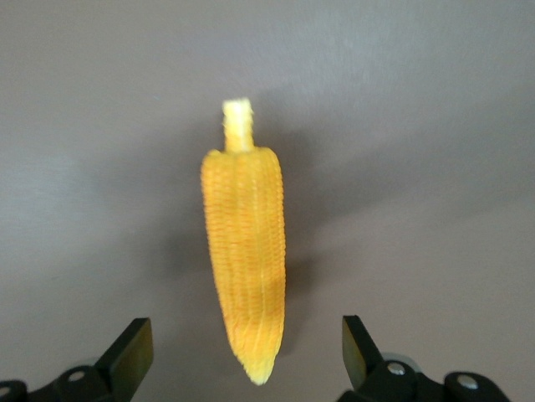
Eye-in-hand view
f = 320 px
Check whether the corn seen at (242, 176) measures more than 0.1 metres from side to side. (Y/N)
N

